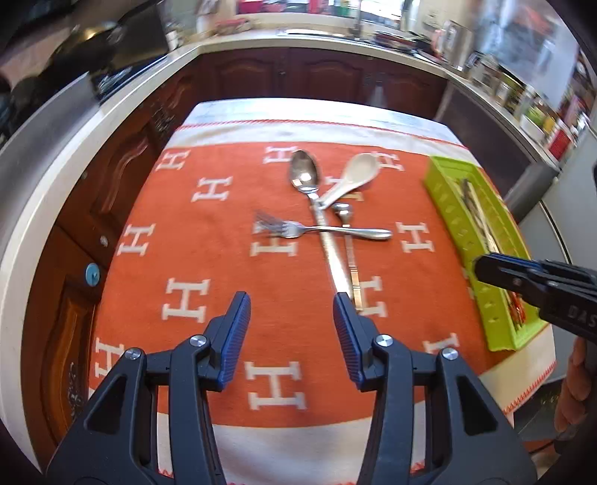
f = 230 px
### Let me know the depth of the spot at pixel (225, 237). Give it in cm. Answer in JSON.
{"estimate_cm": 24.8}

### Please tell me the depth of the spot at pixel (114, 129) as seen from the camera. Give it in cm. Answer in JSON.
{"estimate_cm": 29.1}

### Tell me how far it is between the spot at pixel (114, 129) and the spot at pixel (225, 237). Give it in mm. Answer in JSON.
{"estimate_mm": 319}

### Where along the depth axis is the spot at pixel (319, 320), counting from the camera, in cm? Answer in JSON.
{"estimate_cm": 20.2}

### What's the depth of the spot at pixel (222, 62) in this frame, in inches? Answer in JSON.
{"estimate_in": 27.1}

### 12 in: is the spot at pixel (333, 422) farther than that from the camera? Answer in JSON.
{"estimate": false}

